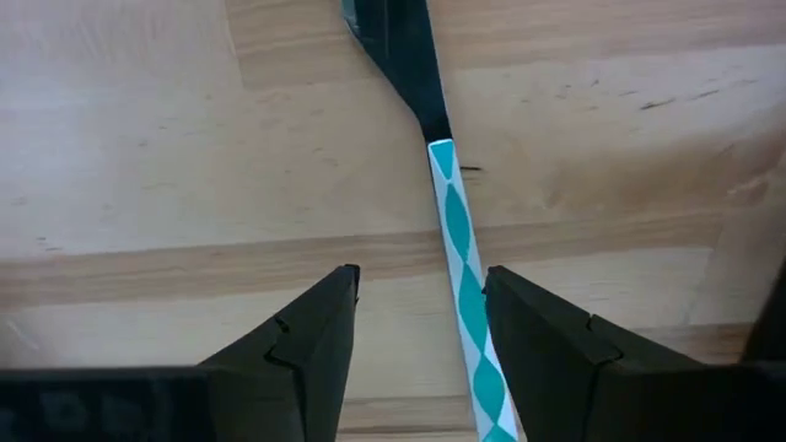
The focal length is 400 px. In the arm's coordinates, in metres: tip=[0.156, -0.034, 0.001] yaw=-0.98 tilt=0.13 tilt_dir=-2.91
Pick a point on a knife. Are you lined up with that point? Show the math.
Knife: pixel (450, 184)
Where the gripper would land: (428, 257)
Gap right in the picture: about 0.004 m
Gap up in the picture: about 0.027 m
Picture right, in the arm's axes = (cos(yaw), sin(yaw)) = (cos(-0.98), sin(-0.98)) = (0.557, -0.830)
Picture up, in the arm's axes = (-sin(yaw), cos(yaw)) = (0.830, 0.557)
Move = gap right * picture right + gap up * picture up = 0.004 * (0.557, -0.830) + 0.027 * (0.830, 0.557) = (0.025, 0.012) m
Target = tip + move = (0.156, -0.034) + (0.025, 0.012) = (0.181, -0.022) m
Length of the move = sqrt(0.025^2 + 0.012^2) = 0.028 m
Lined up (within 0.02 m)? 0.028 >= 0.02, so no
